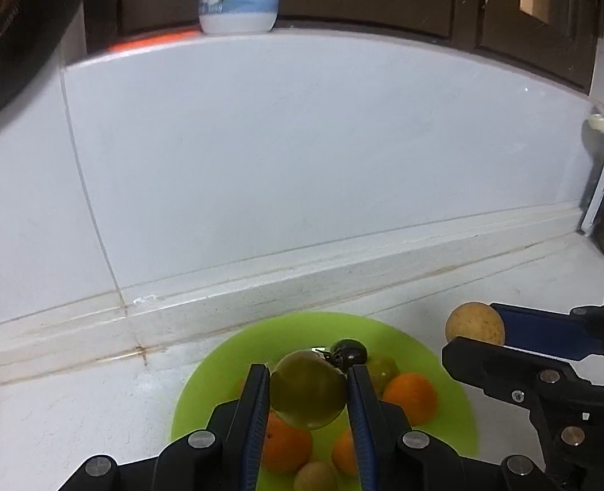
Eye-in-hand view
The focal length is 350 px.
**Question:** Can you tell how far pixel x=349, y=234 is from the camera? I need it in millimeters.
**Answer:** Depth: 334 mm.

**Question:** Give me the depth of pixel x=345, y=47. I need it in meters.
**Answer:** Looks like 0.233 m.

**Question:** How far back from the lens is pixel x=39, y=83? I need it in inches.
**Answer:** Around 6.4 in.

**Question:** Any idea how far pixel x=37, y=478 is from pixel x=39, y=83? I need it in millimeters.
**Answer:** That's roughly 292 mm.

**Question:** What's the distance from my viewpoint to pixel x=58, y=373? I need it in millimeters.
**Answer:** Somewhere near 259 mm.

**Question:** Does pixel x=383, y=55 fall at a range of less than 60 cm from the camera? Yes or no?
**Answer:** Yes

